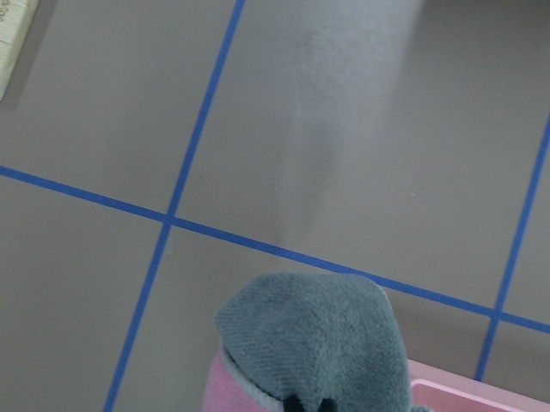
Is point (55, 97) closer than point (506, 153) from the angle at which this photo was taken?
Yes

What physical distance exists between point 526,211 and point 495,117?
4.69 inches

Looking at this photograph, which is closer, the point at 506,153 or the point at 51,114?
the point at 51,114

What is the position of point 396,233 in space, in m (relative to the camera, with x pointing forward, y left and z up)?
(0.482, -0.146, -0.035)

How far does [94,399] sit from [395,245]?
15.77 inches

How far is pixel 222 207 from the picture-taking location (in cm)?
46.8

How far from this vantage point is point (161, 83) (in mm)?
462

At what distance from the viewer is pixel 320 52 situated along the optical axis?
18.57 inches

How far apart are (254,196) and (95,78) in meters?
0.228

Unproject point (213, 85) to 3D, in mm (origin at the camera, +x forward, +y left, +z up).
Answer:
(463, 73, 139)

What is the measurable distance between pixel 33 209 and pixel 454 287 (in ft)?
1.669

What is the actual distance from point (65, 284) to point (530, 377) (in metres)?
0.573

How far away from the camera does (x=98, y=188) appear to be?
1.507ft

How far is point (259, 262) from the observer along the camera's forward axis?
0.470 metres

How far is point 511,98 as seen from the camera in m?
0.478

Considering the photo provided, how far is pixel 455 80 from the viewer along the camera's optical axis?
1.554 feet

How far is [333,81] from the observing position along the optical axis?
473 mm

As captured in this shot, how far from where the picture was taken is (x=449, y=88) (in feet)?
1.556

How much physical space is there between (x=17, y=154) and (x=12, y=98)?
0.210 feet

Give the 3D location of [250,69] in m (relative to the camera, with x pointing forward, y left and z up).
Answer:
(0.467, 0.030, 0.160)
